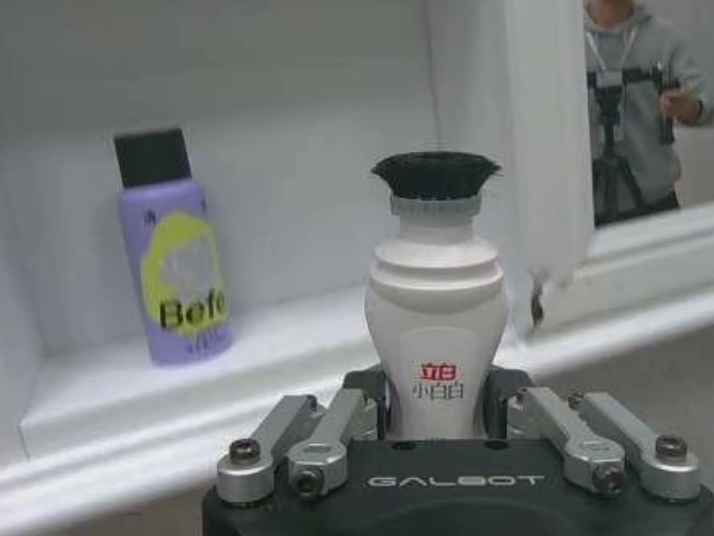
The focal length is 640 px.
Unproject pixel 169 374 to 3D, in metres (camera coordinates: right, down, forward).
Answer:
(-0.097, 0.055, 0.341)

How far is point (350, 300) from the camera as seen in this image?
1.353ft

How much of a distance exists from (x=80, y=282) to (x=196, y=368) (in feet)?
0.336

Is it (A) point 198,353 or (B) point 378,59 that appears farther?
(B) point 378,59

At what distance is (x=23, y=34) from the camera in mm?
353

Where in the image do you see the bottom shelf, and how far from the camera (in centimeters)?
(208, 384), 33.3 centimeters

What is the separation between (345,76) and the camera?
0.409 meters

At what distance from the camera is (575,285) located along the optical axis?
0.357 m

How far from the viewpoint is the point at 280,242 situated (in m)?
0.419

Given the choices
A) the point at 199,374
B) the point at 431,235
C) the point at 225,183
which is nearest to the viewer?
the point at 431,235

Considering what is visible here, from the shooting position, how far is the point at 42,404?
328 millimetres

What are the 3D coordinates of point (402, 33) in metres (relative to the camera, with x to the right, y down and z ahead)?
(0.030, -0.155, 0.414)

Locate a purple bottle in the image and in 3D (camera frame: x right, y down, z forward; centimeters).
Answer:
[175,255], at (-9.3, -0.7, 33.5)

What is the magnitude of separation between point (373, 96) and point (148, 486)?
0.264m

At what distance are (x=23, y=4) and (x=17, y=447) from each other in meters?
0.231

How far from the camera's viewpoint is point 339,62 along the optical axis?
40.6 centimetres

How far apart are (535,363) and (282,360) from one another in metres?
0.139

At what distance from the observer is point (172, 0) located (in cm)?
37.1

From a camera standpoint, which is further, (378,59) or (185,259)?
(378,59)
